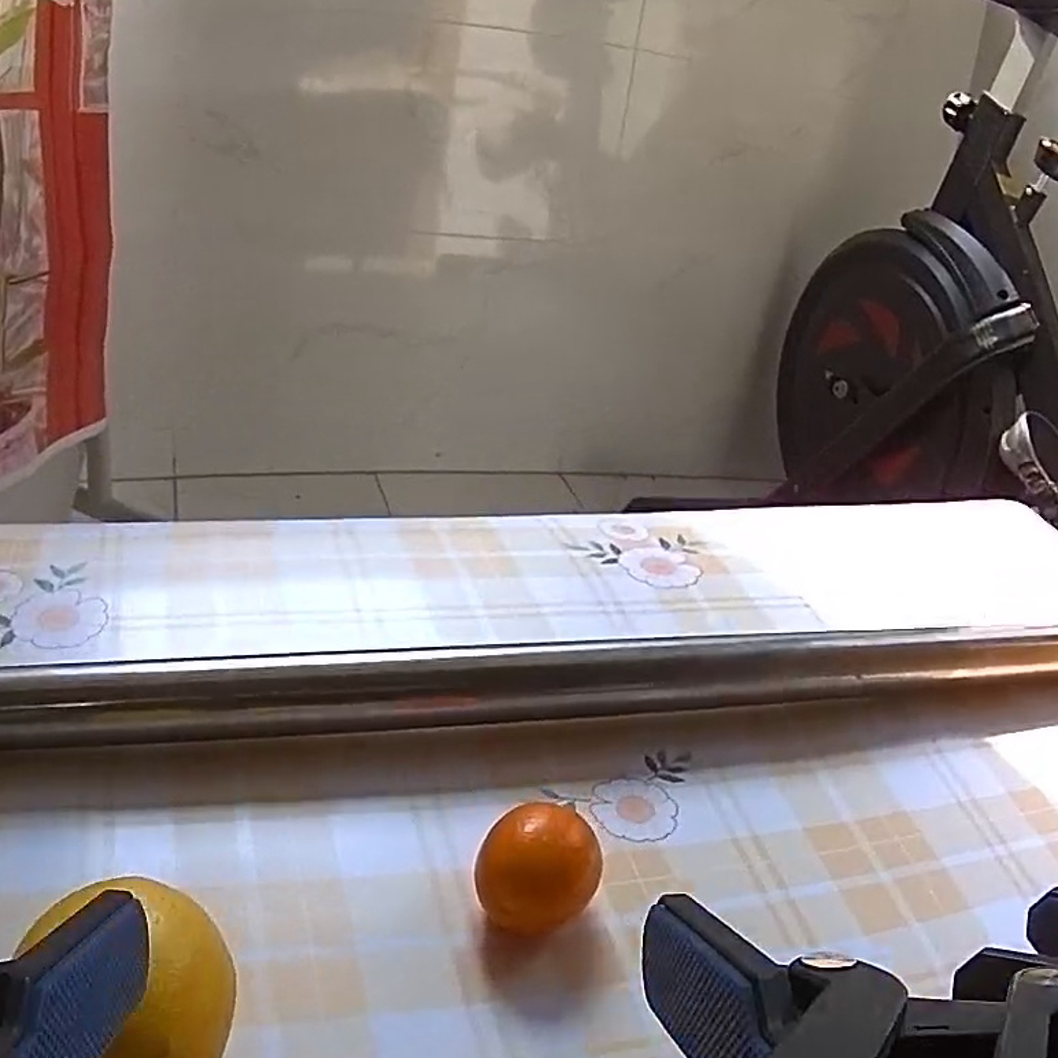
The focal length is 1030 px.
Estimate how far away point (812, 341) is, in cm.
133.8
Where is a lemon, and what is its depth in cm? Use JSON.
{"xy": [170, 1043], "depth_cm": 20.7}
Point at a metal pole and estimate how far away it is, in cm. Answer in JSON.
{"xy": [520, 684], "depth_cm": 35.5}
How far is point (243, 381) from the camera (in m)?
1.395
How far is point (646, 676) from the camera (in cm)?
36.5
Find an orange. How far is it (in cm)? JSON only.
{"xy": [535, 876], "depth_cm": 27.8}
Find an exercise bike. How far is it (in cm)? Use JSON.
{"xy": [924, 369], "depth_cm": 108.5}
